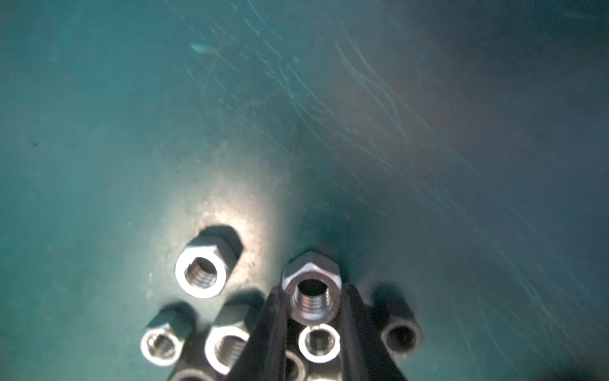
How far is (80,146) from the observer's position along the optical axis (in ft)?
0.291

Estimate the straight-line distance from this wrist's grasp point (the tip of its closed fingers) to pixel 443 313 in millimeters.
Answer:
64

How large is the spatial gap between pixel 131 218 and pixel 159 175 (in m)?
0.023

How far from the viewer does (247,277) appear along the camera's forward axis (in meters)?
0.097

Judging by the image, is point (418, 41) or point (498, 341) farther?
point (498, 341)

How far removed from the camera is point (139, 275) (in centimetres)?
9.8

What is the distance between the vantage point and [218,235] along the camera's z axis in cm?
9.4

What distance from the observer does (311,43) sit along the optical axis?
0.080 m

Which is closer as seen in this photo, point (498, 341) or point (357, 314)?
point (357, 314)

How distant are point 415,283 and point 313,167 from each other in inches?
2.63

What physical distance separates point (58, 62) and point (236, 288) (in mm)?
112

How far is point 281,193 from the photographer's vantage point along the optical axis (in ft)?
0.296

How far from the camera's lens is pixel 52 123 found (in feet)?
0.287

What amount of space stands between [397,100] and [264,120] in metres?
0.053

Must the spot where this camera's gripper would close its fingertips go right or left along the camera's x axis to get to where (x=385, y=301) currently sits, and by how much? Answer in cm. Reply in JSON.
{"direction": "right", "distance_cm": 3.7}

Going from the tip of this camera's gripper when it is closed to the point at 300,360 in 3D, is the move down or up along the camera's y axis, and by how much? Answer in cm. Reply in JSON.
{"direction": "down", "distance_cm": 2.0}

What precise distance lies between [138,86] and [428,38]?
0.113m

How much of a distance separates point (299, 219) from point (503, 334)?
107 mm

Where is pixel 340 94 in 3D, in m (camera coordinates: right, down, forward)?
(0.015, -0.033, 0.083)

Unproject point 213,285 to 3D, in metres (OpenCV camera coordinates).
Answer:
(-0.038, 0.039, 0.091)

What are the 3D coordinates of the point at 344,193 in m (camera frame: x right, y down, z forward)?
(0.017, 0.003, 0.089)

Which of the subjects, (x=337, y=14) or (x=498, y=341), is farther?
(x=498, y=341)

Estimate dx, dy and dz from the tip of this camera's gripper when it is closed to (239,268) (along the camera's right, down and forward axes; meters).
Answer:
(-0.029, -0.016, 0.001)

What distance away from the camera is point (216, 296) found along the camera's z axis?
99mm

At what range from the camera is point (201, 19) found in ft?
0.262
